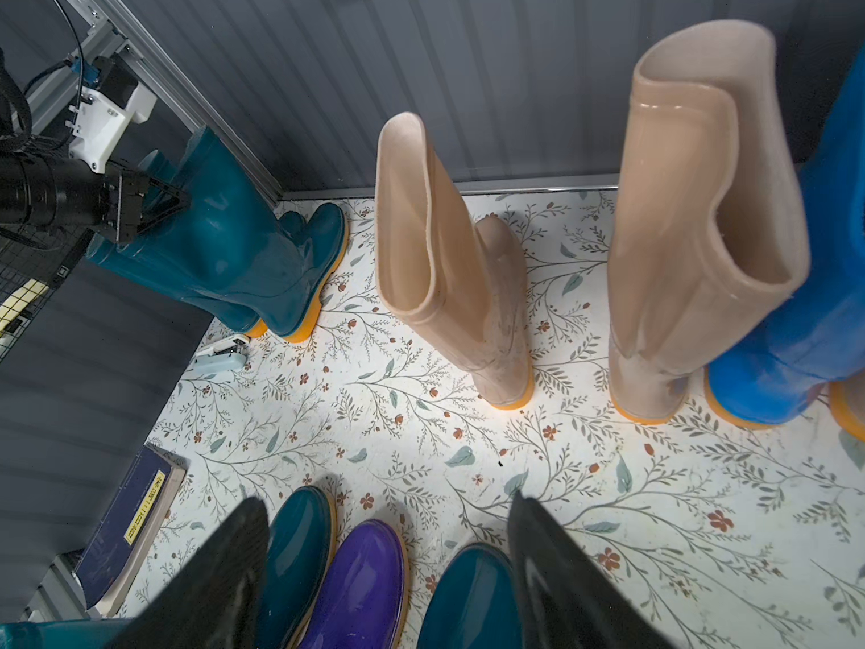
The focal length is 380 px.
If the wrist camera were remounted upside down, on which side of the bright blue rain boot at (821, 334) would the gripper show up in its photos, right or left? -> right
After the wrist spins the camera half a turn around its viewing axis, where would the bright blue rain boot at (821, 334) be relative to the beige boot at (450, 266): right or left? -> left
